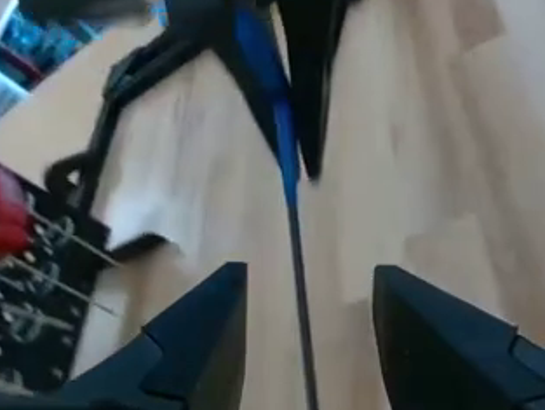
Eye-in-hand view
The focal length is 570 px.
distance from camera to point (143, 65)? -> 70.4 cm, roughly.
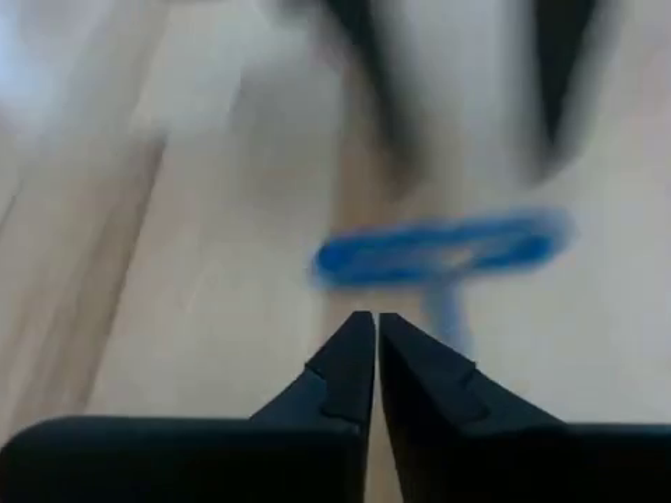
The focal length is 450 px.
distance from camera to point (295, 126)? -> 17.7 cm, roughly.
